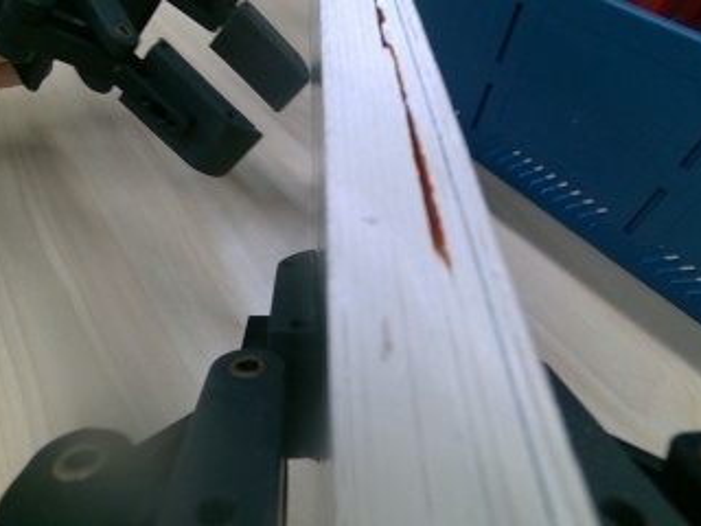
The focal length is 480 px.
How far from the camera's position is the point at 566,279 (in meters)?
0.21

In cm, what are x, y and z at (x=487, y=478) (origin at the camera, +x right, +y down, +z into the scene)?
(1.4, 2.2, 5.0)

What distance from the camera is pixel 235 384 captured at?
0.07 meters

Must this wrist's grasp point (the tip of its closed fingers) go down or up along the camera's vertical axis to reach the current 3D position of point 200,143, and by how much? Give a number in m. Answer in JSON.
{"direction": "up", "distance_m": 0.045}

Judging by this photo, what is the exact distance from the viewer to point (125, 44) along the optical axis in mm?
126

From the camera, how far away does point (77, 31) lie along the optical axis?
0.12m

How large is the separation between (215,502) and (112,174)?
0.667 ft

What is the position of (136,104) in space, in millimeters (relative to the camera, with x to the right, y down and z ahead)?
(-65, -48, 138)

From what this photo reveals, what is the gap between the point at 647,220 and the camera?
189 mm

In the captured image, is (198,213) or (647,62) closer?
(647,62)

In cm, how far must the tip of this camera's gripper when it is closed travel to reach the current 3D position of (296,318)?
2.3

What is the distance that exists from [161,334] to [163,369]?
14 millimetres

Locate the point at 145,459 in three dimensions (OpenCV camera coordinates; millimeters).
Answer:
(-28, 27, 62)

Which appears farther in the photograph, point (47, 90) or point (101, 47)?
point (47, 90)

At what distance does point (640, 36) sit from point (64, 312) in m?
0.22

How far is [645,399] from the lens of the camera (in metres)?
0.18

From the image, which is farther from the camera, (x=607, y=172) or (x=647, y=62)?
(x=607, y=172)

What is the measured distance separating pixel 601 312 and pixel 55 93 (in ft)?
0.96

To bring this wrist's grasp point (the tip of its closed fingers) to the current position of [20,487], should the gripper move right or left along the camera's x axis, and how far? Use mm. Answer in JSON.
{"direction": "left", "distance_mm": 40}

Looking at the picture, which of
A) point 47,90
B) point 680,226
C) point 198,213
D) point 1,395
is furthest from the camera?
point 47,90

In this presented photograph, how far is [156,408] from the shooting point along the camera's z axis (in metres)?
0.15

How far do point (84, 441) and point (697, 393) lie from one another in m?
0.20

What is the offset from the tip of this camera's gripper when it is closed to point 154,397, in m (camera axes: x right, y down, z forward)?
(-0.066, 0.038, 0.044)

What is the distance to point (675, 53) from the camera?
157 millimetres

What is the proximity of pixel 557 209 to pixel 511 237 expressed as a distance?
24 millimetres

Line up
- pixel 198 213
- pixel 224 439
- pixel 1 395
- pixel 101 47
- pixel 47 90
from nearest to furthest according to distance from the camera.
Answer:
pixel 224 439, pixel 101 47, pixel 1 395, pixel 198 213, pixel 47 90

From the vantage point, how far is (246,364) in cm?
7.9
